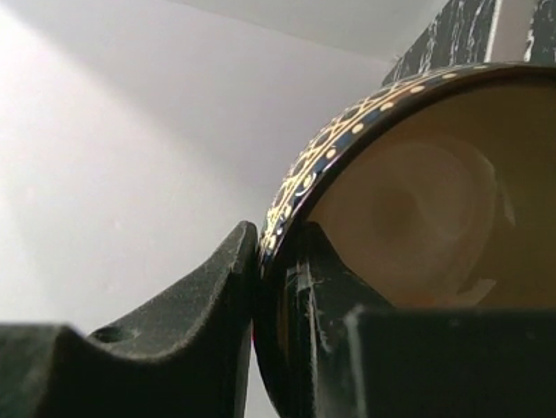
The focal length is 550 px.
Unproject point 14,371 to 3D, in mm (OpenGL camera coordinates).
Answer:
(-15, -9, -33)

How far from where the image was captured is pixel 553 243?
6.15 inches

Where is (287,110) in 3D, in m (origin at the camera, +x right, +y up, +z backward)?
(0.019, 0.185, -1.012)

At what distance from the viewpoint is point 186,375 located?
0.053 metres

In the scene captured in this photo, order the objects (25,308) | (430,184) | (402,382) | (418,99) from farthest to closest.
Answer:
1. (25,308)
2. (430,184)
3. (418,99)
4. (402,382)

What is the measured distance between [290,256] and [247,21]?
0.955 m

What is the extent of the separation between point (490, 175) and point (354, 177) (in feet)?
0.133

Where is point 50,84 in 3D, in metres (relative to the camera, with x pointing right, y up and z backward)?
(-0.411, 0.226, -0.989)

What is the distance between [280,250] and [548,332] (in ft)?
0.299

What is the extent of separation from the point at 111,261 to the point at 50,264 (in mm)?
104

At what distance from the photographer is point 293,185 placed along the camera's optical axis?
0.130 metres

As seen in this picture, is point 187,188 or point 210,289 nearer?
point 210,289

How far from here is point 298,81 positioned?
1.015 meters

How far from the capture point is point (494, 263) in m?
0.165

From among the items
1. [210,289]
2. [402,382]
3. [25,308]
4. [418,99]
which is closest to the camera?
[402,382]

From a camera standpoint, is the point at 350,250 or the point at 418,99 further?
the point at 350,250

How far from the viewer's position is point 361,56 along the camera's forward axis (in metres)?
1.016

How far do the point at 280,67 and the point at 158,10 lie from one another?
250mm

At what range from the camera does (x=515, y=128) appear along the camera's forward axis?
14.3 cm

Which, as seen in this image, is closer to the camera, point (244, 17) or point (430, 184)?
point (430, 184)

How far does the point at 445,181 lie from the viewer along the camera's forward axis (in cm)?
16.1

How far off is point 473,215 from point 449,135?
28 millimetres

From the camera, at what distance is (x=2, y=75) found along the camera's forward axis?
3.227 feet
